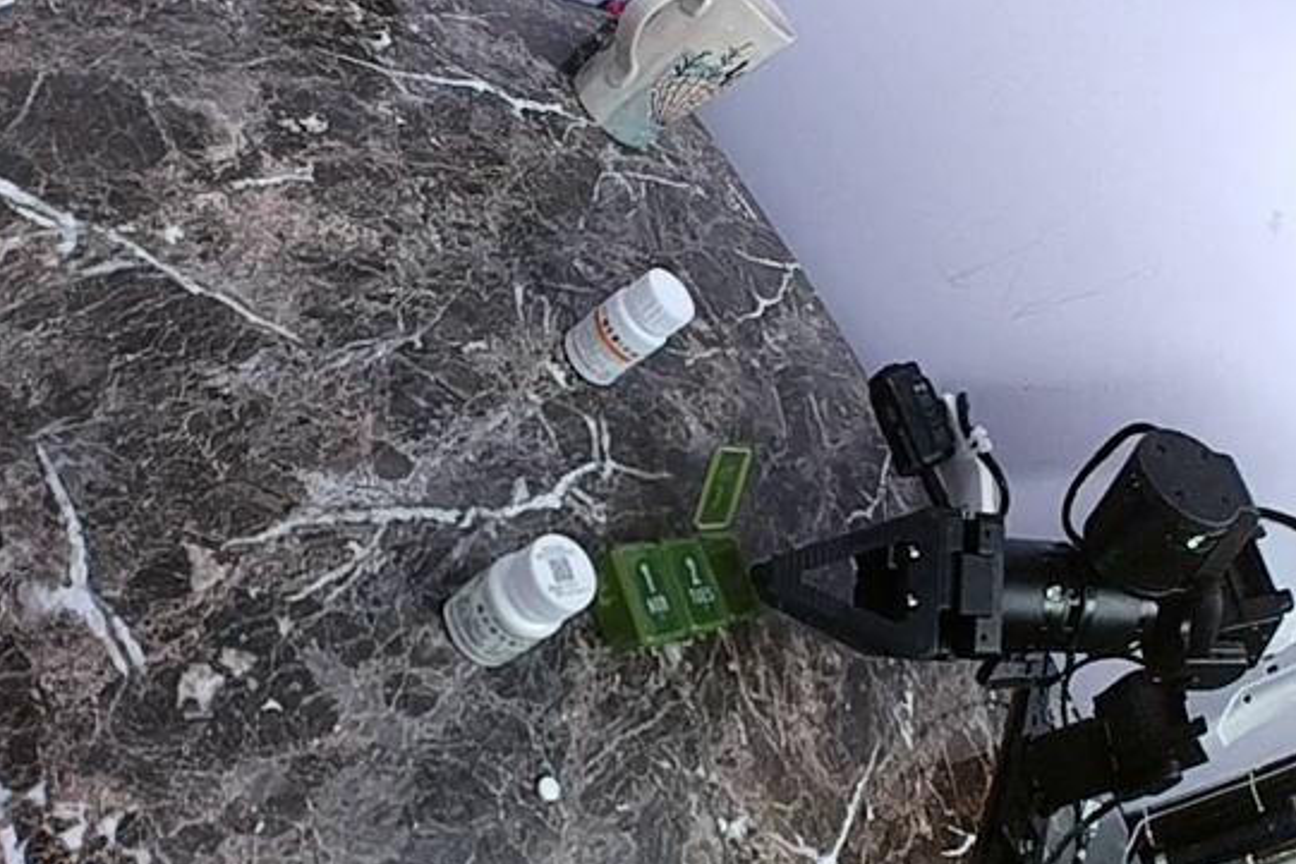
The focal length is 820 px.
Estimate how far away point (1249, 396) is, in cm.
59.2
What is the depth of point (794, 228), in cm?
75.6
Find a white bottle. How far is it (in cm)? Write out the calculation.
Position in the image: (516, 601)
Endpoints: (496, 563), (545, 637)
Size in the image = √((545 - 496)² + (637 - 563)²) = 89 px
Physical size ≈ 2.8 cm
Depth = focal length × physical size / size in the image = 820 × 2.8 / 89 = 25.8 cm
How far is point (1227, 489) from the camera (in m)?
0.31
